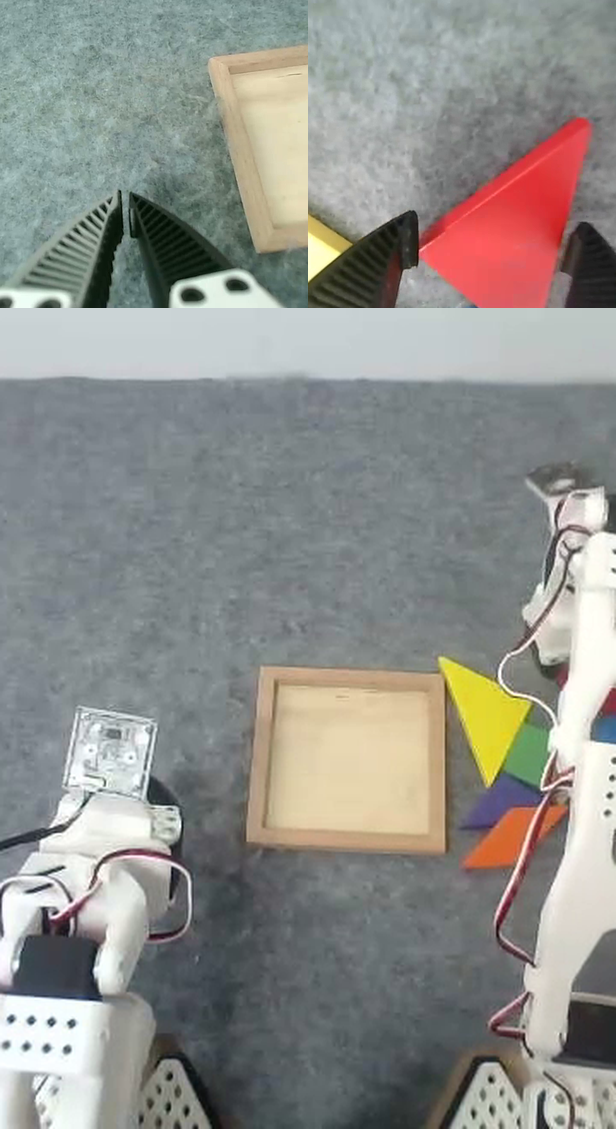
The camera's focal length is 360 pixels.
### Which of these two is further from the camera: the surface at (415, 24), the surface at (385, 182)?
the surface at (385, 182)

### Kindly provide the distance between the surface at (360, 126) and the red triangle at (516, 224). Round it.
about 0.06 m

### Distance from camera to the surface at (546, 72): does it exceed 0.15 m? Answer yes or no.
no

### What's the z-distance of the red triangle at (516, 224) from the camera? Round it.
about 0.11 m

